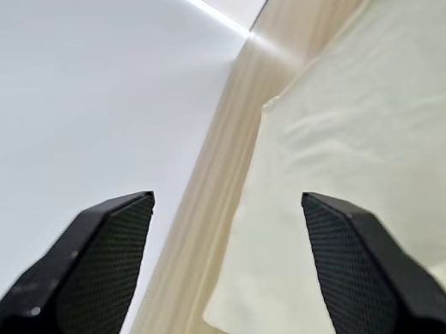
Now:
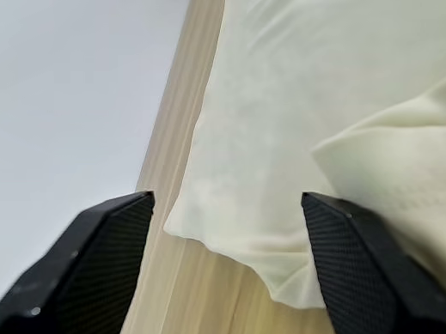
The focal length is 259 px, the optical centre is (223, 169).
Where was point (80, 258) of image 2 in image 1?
on the gripper
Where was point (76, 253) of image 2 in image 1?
on the gripper
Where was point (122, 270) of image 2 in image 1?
on the gripper
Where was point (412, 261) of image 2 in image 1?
on the gripper
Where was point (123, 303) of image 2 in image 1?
on the gripper
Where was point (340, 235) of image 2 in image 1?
on the gripper
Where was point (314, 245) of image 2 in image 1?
on the gripper
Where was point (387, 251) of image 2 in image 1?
on the gripper
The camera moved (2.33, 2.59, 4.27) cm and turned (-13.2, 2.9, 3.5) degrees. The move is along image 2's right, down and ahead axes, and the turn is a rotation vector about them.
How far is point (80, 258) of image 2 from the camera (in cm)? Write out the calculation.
Match in image 1: it moves with the camera, so can't triangulate
Depth by eye ~ 5.8 cm
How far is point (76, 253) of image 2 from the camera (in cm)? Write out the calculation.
Match in image 1: it moves with the camera, so can't triangulate
Depth by eye ~ 5.8 cm
